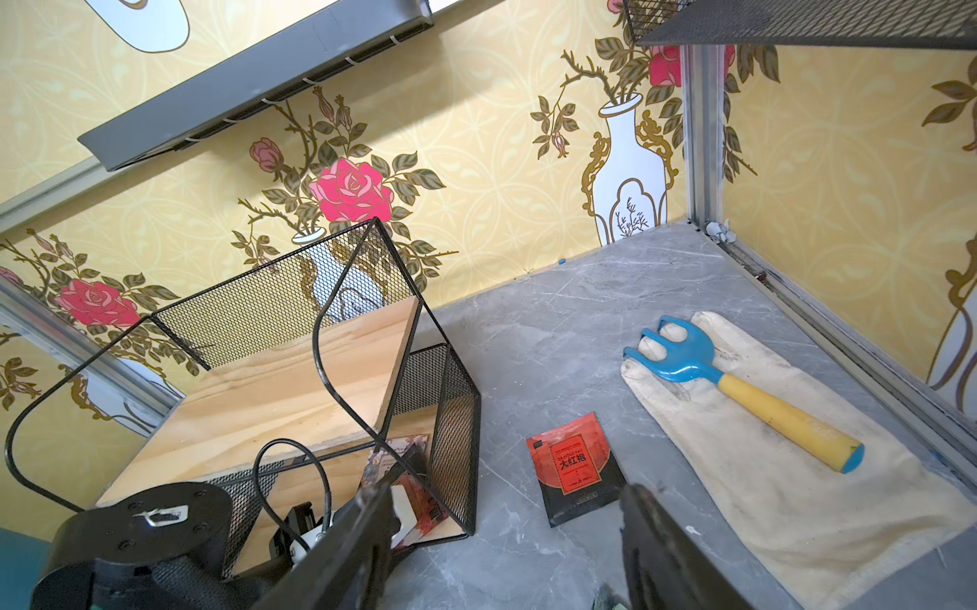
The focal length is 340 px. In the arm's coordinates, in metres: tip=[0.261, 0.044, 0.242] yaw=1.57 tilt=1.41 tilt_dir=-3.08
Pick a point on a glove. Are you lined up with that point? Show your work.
Glove: at (740, 492)
Spot straight below the gripper: below the image
Offset right in the image: about 0.119 m
Offset up in the image: about 0.098 m
Image right, in the arm's axes = (cos(yaw), sin(yaw)) = (cos(1.57), sin(1.57)) = (0.001, 1.000)
Image up, in the arm's axes = (-sin(yaw), cos(yaw)) = (-1.000, 0.001)
Move = offset right * image right + offset up * image up = 0.119 * (0.001, 1.000) + 0.098 * (-1.000, 0.001) = (-0.098, 0.119) m
Target = tip + move = (0.261, 0.044) + (-0.098, 0.119) = (0.163, 0.163) m
Distance to move = sqrt((-0.098)^2 + 0.119^2) = 0.154 m
Lined up (within 0.02 m)? 0.154 >= 0.02, so no
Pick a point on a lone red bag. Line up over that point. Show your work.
Lone red bag: at (577, 470)
Spot straight below the gripper: below the image
Offset right in the image: about -0.008 m
Offset up in the image: about 0.136 m
Image right, in the arm's axes = (cos(yaw), sin(yaw)) = (cos(1.57), sin(1.57)) = (0.001, 1.000)
Image up, in the arm's axes = (-sin(yaw), cos(yaw)) = (-1.000, 0.001)
Move = offset right * image right + offset up * image up = -0.008 * (0.001, 1.000) + 0.136 * (-1.000, 0.001) = (-0.136, -0.008) m
Target = tip + move = (0.261, 0.044) + (-0.136, -0.008) = (0.125, 0.036) m
Distance to move = sqrt((-0.136)^2 + (-0.008)^2) = 0.136 m
Lined up before the move (within 0.02 m)? 0.136 >= 0.02, so no
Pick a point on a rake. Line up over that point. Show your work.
Rake: at (782, 417)
Spot straight below the gripper: below the image
Offset right in the image: about 0.171 m
Offset up in the image: about 0.136 m
Image right, in the arm's axes = (cos(yaw), sin(yaw)) = (cos(1.57), sin(1.57)) = (0.001, 1.000)
Image up, in the arm's axes = (-sin(yaw), cos(yaw)) = (-1.000, 0.001)
Move = offset right * image right + offset up * image up = 0.171 * (0.001, 1.000) + 0.136 * (-1.000, 0.001) = (-0.136, 0.171) m
Target = tip + move = (0.261, 0.044) + (-0.136, 0.171) = (0.125, 0.215) m
Distance to move = sqrt((-0.136)^2 + 0.171^2) = 0.218 m
Lined up before the move (within 0.02 m)? 0.218 >= 0.02, so no
